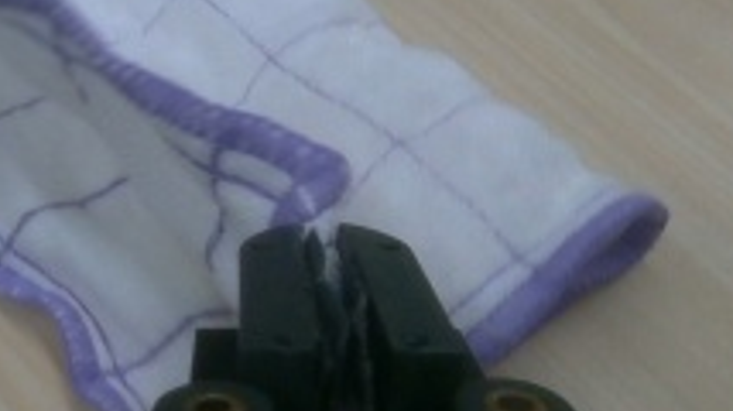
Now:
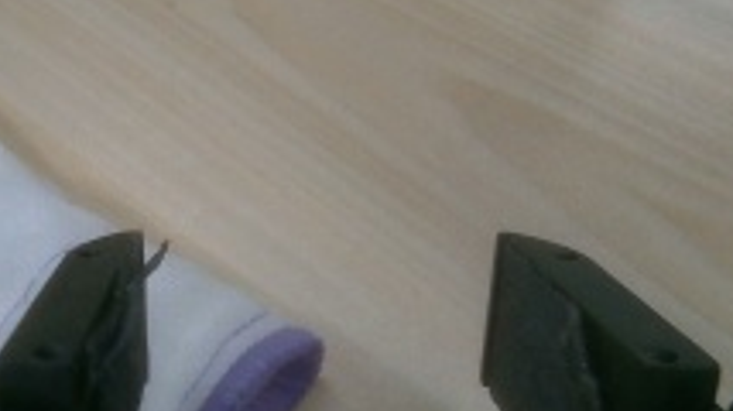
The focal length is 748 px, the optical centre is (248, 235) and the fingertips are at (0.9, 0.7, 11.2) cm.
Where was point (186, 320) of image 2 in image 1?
[556, 184]
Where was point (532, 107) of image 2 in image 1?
out of view
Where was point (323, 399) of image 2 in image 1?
[649, 279]
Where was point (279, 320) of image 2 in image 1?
[630, 188]
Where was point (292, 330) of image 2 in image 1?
[643, 195]
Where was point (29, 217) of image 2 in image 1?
[444, 72]
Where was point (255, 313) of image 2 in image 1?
[610, 183]
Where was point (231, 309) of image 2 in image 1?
[590, 181]
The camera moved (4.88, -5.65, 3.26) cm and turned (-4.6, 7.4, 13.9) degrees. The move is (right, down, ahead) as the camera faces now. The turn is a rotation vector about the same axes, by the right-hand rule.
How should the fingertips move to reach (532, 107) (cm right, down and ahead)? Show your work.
Same point in image 1: out of view, so can't triangulate
Depth by eye ≈ 16.1 cm
Right of the camera = (x - centre x) * depth / focal length = (532 - 248) * 16.1 / 748 = 6.1 cm
Down from the camera = (y - centre y) * depth / focal length = (107 - 235) * 16.1 / 748 = -2.8 cm
Offset = (right, down, depth) - fingertips = (6.1, -2.8, 16.1) - (0.9, 0.7, 11.2) = (5.2, -3.5, 4.9) cm
Between the fingers? no
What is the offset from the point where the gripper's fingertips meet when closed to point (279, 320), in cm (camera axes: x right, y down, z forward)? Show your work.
Same point in image 1: (630, 188)
Lens distortion: small
Without the rotation = (630, 188) rotated by (4.6, -7.4, -13.9) degrees = (492, 56)
Shift in y = 56 - 320 = -264 px
Pixels from centre = 56 - 235 = -179 px
Depth = (focal length * move down - pixels from centre * move ahead) / shift = (748 * (-5.65) - (-179) * 3.26) / (-264) = (-4226.2 - (-583.54)) / (-264) = -3642.66 / (-264) = 13.8 cm
Right of the camera = (x - centre x) * depth / focal length = (279 - 248) * 13.8 / 748 = 0.6 cm
Down from the camera = (y - centre y) * depth / focal length = (320 - 235) * 13.8 / 748 = 1.6 cm
Offset = (right, down, depth) - fingertips = (0.6, 1.6, 13.8) - (0.9, 0.7, 11.2) = (-0.3, 0.9, 2.6) cm
Between the fingers? no
